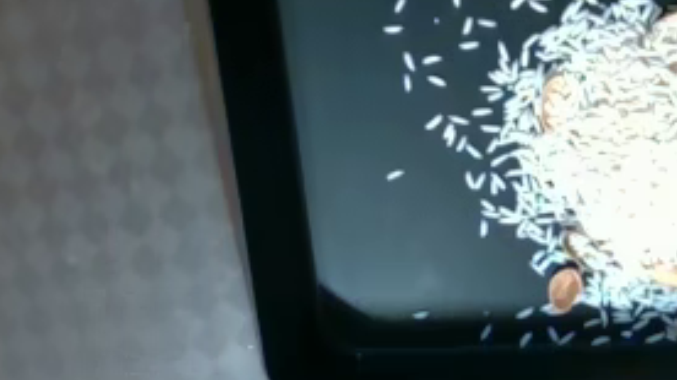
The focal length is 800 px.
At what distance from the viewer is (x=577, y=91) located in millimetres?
255

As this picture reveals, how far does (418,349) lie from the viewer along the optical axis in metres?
0.292

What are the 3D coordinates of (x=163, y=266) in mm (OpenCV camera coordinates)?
(-66, 29, 307)

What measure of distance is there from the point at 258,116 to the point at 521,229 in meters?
0.098

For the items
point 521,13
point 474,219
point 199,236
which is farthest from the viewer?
point 199,236

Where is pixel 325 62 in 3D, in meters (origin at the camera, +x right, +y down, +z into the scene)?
(-0.004, -0.044, 0.274)

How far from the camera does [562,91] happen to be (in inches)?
10.08

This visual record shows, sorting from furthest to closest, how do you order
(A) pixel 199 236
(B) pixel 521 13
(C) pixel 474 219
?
(A) pixel 199 236 → (C) pixel 474 219 → (B) pixel 521 13

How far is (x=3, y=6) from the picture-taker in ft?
0.966

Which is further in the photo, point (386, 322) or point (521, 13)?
point (386, 322)

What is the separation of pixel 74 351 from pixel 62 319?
0.014m

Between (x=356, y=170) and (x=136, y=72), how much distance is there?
8.7cm

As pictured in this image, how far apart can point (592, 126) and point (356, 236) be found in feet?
0.296

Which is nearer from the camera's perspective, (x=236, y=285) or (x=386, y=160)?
(x=386, y=160)

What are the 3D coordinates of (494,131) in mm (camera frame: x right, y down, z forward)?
(53, -20, 266)

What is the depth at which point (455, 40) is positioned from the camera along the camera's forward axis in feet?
0.859

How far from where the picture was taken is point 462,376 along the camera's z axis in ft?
0.931

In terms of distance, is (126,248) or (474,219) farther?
(126,248)

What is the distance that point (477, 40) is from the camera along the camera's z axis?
260 millimetres

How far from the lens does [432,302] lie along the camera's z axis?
287 millimetres

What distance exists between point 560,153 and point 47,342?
0.215 m

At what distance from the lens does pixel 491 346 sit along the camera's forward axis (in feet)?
0.937

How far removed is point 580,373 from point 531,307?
0.093 ft
